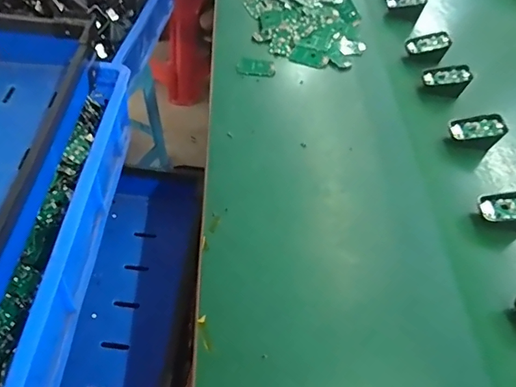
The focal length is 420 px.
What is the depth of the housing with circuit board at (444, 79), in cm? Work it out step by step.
Endpoints: (422, 83), (473, 78)
Real size: about 8.4 cm
Size in the image = sqrt((473 - 422)^2 + (83 - 78)^2) = 51 px
Depth = focal length * real size / size in the image = 420 * 8.4 / 51 = 69.2 cm
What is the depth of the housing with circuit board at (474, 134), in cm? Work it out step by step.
Endpoints: (451, 140), (508, 128)
Real size: about 8.6 cm
Size in the image = sqrt((508 - 451)^2 + (140 - 128)^2) = 58 px
Depth = focal length * real size / size in the image = 420 * 8.6 / 58 = 62.3 cm
